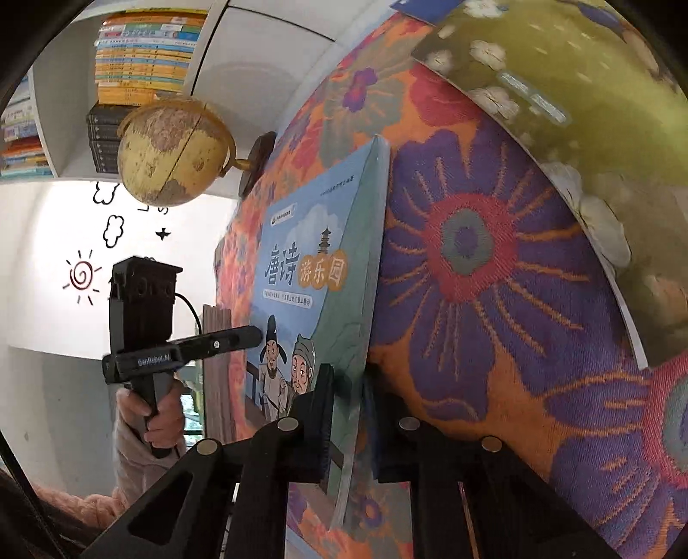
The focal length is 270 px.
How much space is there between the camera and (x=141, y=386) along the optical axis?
200mm

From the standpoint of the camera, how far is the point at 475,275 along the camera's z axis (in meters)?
0.077

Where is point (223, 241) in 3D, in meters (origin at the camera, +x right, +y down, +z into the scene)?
(-0.265, -0.135, 0.514)

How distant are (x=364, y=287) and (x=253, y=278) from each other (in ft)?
0.704

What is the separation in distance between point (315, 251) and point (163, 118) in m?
0.312

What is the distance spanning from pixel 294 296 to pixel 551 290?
0.148 meters

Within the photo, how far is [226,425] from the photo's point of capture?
35.1 centimetres

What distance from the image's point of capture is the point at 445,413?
0.266 feet

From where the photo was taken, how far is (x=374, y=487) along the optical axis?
4.09 inches

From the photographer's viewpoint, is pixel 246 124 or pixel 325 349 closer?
pixel 325 349

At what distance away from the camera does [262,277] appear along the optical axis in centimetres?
23.2

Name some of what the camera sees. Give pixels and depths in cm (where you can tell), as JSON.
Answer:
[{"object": "globe", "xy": [171, 151], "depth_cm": 24.6}, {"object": "olive-green book", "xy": [560, 107]}]

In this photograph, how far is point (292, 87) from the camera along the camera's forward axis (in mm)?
318

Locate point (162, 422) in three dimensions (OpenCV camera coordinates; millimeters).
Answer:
(-193, 124, 207)

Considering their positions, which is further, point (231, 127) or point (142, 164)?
point (231, 127)

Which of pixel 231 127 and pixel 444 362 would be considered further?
pixel 231 127

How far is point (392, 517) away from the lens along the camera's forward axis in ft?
0.297

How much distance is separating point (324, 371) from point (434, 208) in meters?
0.082
